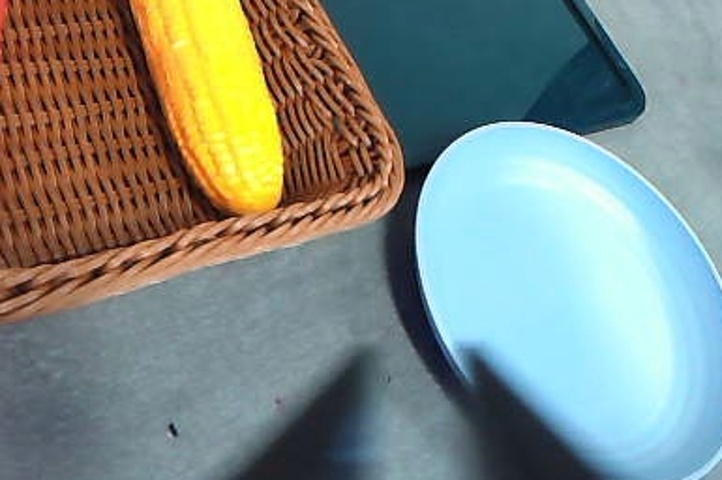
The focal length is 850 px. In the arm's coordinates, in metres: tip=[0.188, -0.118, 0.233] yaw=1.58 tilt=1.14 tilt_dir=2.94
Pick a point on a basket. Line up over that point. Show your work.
Basket: at (315, 49)
Where the gripper would land: below the picture
Gap right in the picture ≈ 0.015 m
Gap up in the picture ≈ 0.234 m
Picture right, in the arm's axes = (cos(yaw), sin(yaw)) = (cos(1.58), sin(1.58)) = (-0.009, 1.000)
Picture up, in the arm's axes = (-sin(yaw), cos(yaw)) = (-1.000, -0.009)
Move = gap right × picture right + gap up × picture up = 0.015 × (-0.009, 1.000) + 0.234 × (-1.000, -0.009) = (-0.234, 0.013) m
Target = tip + move = (0.188, -0.118) + (-0.234, 0.013) = (-0.046, -0.105) m
Length of the move = √((-0.234)² + 0.013²) = 0.234 m
Lined up already (within 0.02 m)? 0.234 ≥ 0.02, so no
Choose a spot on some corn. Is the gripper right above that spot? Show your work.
Corn: at (203, 74)
Where the gripper would land: below the picture
Gap right in the picture ≈ -0.029 m
Gap up in the picture ≈ 0.199 m
Picture right, in the arm's axes = (cos(yaw), sin(yaw)) = (cos(1.58), sin(1.58)) = (-0.009, 1.000)
Picture up, in the arm's axes = (-sin(yaw), cos(yaw)) = (-1.000, -0.009)
Move = gap right × picture right + gap up × picture up = -0.029 × (-0.009, 1.000) + 0.199 × (-1.000, -0.009) = (-0.199, -0.031) m
Target = tip + move = (0.188, -0.118) + (-0.199, -0.031) = (-0.011, -0.149) m
Length of the move = √((-0.199)² + (-0.031)²) = 0.201 m
Lined up (within 0.02 m)? 0.201 ≥ 0.02, so no
